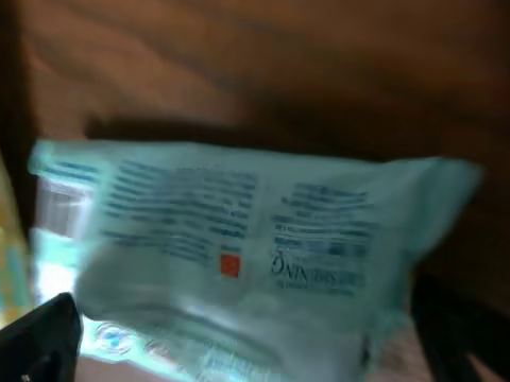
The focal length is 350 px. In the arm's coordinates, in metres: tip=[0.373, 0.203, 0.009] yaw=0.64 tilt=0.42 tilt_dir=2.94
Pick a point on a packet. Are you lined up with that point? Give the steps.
Packet: at (249, 244)
Going straight down, the gripper lands at: (234, 316)
Error right in the picture ~ 0.005 m
Error up in the picture ~ 0.022 m
Picture right, in the arm's axes = (cos(yaw), sin(yaw)) = (cos(0.64), sin(0.64)) = (0.802, 0.597)
Picture up, in the arm's axes = (-sin(yaw), cos(yaw)) = (-0.597, 0.802)
Move = error right * picture right + error up * picture up = 0.005 * (0.802, 0.597) + 0.022 * (-0.597, 0.802) = (-0.009, 0.021) m
Target = tip + move = (0.373, 0.203) + (-0.009, 0.021) = (0.364, 0.224) m
Distance to move = sqrt((-0.009)**2 + 0.021**2) = 0.023 m
Lined up (within 0.02 m)? 0.023 >= 0.02, so no
